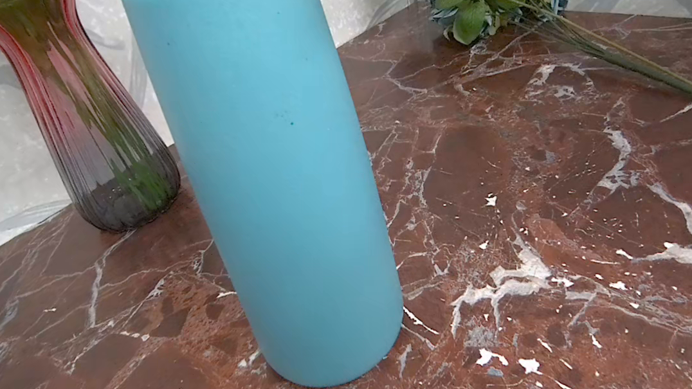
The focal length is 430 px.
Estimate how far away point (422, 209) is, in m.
0.371
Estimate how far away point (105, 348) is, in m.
0.329
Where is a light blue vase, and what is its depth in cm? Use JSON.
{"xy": [229, 30], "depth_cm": 15.2}
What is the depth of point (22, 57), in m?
0.352
